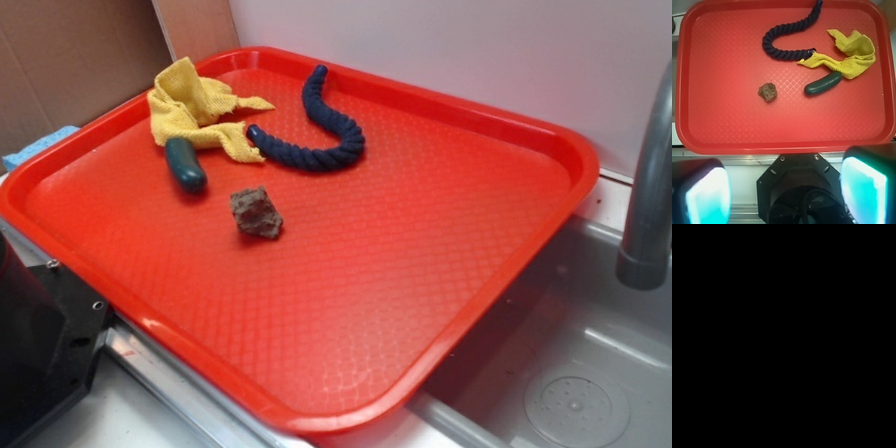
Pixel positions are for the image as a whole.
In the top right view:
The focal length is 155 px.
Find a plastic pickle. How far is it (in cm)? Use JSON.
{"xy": [822, 83], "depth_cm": 27.3}
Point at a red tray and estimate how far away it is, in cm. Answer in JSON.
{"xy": [730, 131], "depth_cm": 28.6}
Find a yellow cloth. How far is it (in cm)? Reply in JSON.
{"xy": [851, 53], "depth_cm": 28.6}
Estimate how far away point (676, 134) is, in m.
0.29
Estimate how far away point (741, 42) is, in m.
0.30
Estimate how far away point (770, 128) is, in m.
0.29
